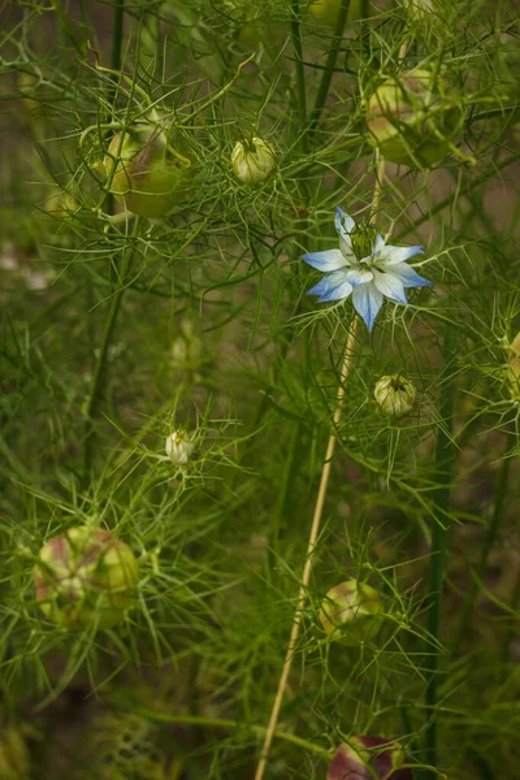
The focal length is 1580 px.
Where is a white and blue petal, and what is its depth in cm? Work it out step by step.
Pixel: (332, 287)
Edge pixels: (307, 294), (349, 282)
Apparent size = √((349 − 307)² + (294 − 282)²) = 44 px
Physical size ≈ 1.2 cm
Distance from the camera = focal length × physical size / apparent size = 1580 × 1.2 / 44 = 43.1 cm
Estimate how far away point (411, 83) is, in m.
0.399
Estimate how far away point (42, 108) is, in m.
0.545
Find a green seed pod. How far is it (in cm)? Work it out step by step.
Pixel: (86, 579)
Edge pixels: (34, 577), (137, 579)
Apparent size = √((137 − 34)² + (579 − 577)²) = 103 px
Physical size ≈ 2.7 cm
Distance from the camera = focal length × physical size / apparent size = 1580 × 2.7 / 103 = 41.4 cm
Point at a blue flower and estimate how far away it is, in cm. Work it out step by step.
Pixel: (364, 269)
Edge pixels: (303, 255), (427, 286)
Apparent size = √((427 − 303)² + (286 − 255)²) = 128 px
Physical size ≈ 3.5 cm
Distance from the camera = focal length × physical size / apparent size = 1580 × 3.5 / 128 = 43.2 cm
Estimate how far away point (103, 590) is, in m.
0.410
